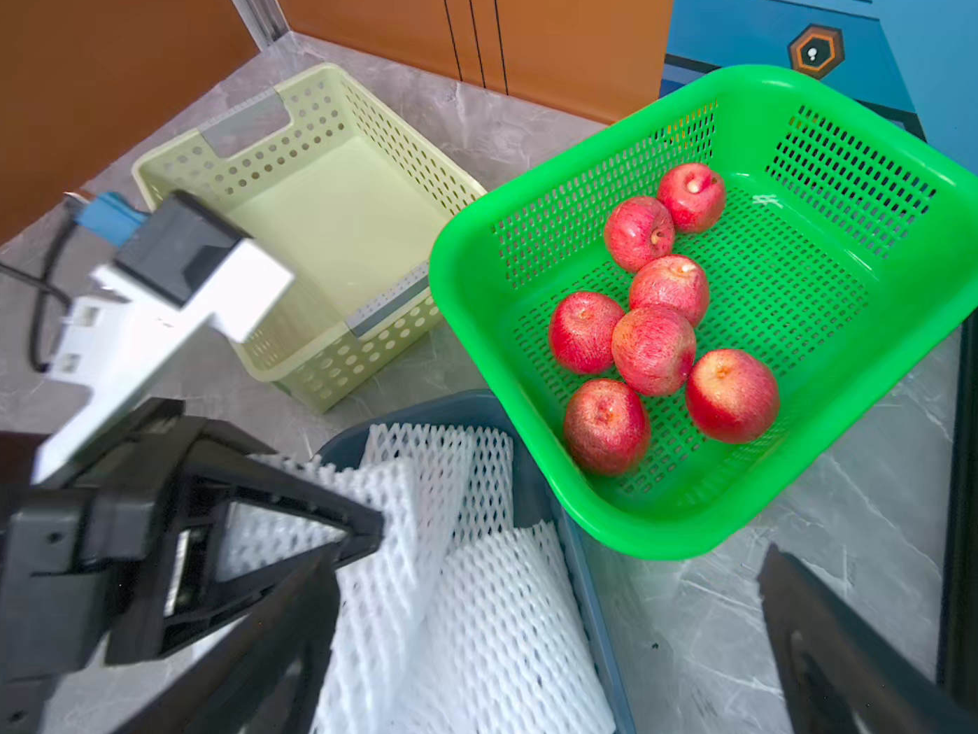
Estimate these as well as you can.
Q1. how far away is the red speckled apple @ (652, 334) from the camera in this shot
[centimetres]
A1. about 31.7 cm

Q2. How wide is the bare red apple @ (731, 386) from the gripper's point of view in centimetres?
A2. about 6.0 cm

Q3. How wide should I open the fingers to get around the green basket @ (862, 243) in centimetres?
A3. about 26.7 cm

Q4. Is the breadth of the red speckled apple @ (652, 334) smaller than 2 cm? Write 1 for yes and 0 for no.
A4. 0

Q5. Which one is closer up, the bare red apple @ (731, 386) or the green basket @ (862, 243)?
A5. the bare red apple

